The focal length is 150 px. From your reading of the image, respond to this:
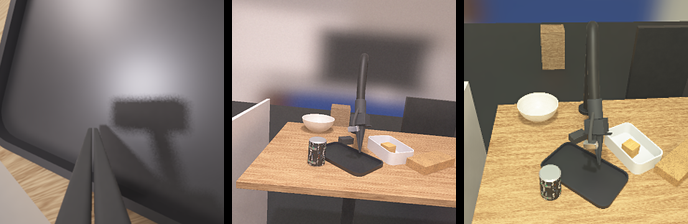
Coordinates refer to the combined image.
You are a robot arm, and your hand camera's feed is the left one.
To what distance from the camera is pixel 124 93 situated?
126 millimetres

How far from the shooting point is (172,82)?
11.9cm

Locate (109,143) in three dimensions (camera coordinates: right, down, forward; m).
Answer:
(-0.003, 0.025, 0.133)

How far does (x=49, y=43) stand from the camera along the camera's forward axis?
0.13m

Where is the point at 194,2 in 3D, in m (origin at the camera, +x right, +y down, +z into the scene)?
(0.061, -0.082, 0.110)

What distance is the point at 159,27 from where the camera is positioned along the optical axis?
11.6 centimetres

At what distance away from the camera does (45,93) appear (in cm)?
14.0

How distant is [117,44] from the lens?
12.3cm

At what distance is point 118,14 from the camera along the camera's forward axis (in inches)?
4.74

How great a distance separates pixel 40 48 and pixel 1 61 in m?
0.04

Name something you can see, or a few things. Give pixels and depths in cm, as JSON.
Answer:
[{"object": "tray", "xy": [147, 78], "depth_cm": 12.2}]

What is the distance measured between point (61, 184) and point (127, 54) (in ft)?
0.43

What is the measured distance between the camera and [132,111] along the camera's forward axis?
0.416ft
